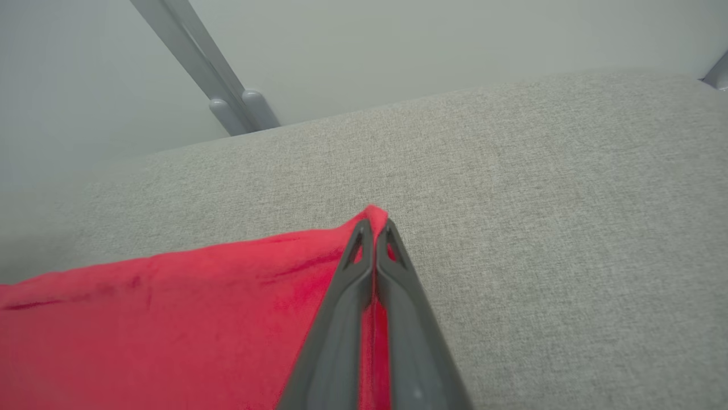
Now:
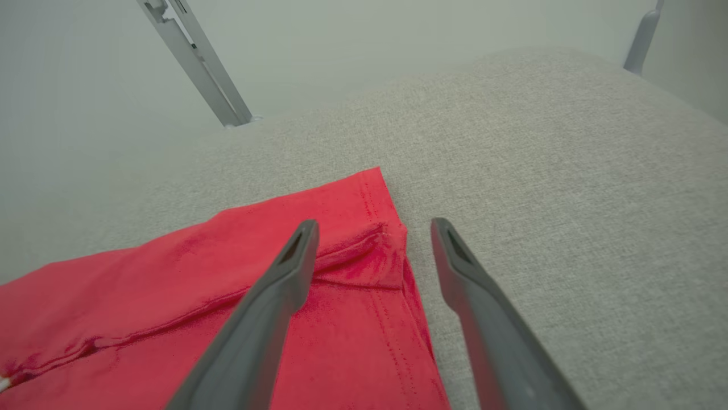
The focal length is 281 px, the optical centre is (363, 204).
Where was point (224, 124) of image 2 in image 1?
[209, 97]
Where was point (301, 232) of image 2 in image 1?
moved
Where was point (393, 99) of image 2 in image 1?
[449, 167]
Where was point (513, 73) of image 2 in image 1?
[642, 152]
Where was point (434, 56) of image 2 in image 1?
[487, 34]
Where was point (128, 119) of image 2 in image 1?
[89, 85]
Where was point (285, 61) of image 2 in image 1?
[288, 25]
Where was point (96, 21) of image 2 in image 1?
out of view
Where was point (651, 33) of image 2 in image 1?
out of view
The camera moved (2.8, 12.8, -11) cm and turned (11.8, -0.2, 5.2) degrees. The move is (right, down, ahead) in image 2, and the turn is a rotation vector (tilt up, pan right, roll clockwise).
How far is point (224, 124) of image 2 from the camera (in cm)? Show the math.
Match in image 1: (209, 97)
Lens distortion: small
Corrected for the turn = (209, 97) rotated by (-11.8, 0.2, -5.2) degrees = (212, 173)
Shift in y = 173 - 124 = 49 px
Pixels from centre = 173 - 204 = -31 px
Depth = (focal length * move down - pixels from centre * move ahead) / shift = (281 * 12.8 - (-31) * (-11)) / 49 = (3596.8 - 341) / 49 = 3255.8 / 49 = 66.4 cm
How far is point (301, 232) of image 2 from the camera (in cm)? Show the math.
Match in image 1: it moved, so can't triangulate
Estimated depth ~ 9.7 cm
